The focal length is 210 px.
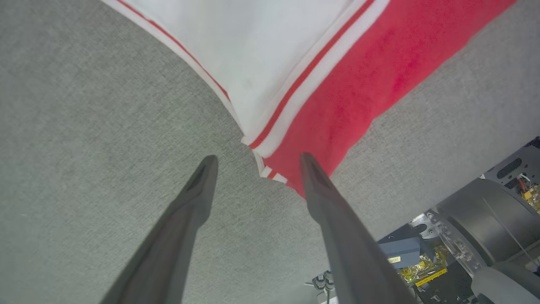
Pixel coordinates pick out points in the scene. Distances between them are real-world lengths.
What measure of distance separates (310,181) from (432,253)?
667mm

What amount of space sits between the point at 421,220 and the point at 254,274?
483 mm

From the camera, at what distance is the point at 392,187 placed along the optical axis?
16.0cm

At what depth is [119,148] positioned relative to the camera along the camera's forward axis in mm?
133

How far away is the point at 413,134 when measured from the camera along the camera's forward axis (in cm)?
14.2

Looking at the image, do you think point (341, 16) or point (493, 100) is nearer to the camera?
point (341, 16)

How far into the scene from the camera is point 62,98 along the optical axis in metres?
0.123

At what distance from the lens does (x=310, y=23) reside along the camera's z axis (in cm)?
11.0

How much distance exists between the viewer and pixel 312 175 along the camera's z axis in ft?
0.297

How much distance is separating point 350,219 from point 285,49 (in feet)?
0.304

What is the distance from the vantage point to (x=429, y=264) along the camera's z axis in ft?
1.818

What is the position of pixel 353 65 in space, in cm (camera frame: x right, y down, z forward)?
(4.8, -4.6, 11.9)

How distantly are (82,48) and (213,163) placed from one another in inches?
4.10

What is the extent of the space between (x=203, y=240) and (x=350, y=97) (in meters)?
0.150

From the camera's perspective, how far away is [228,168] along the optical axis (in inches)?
5.54

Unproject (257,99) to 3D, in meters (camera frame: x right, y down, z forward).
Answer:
(-0.008, -0.028, 0.125)

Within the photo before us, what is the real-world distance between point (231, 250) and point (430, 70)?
191 mm

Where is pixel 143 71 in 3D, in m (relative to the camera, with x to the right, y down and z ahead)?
(-0.074, -0.043, 0.118)

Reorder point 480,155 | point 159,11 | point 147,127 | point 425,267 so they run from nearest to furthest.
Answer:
point 159,11 < point 147,127 < point 480,155 < point 425,267

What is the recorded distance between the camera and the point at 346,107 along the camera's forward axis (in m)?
0.128

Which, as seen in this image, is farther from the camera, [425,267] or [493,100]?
[425,267]

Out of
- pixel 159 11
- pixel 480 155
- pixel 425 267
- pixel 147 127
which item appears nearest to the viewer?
pixel 159 11

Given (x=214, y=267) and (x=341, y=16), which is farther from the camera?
(x=214, y=267)
